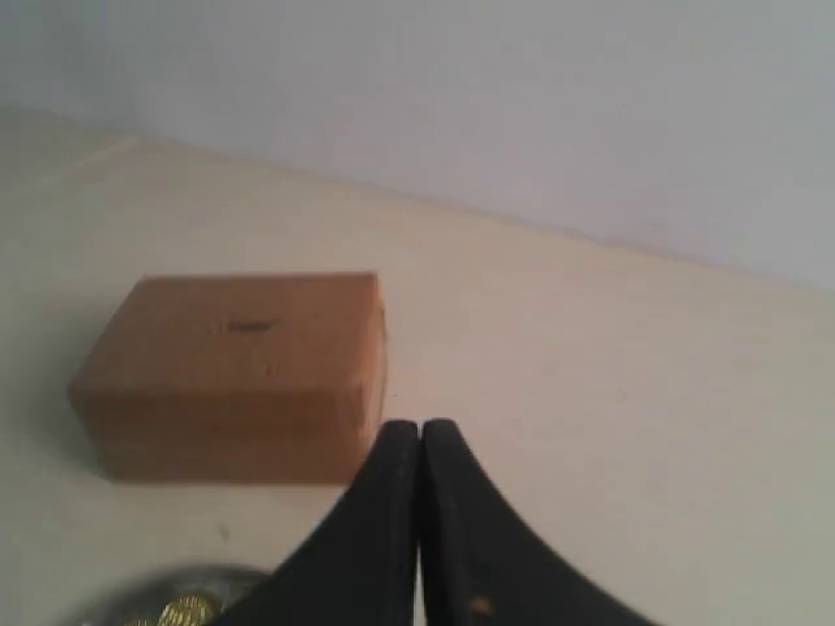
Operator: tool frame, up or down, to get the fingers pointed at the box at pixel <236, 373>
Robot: The gripper should go down.
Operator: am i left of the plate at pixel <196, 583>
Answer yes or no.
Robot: no
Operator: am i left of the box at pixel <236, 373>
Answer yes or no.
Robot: no
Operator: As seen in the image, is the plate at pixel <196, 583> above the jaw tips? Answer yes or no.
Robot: No.
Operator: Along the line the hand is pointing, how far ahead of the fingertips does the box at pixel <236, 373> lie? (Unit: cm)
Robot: 27 cm from the fingertips.
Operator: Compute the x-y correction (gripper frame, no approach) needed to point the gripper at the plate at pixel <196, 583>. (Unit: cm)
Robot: Move 14 cm left and 24 cm down.
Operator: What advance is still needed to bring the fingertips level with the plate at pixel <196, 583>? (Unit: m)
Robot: Roughly 0.21 m.
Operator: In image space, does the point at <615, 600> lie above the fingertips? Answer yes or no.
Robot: No.
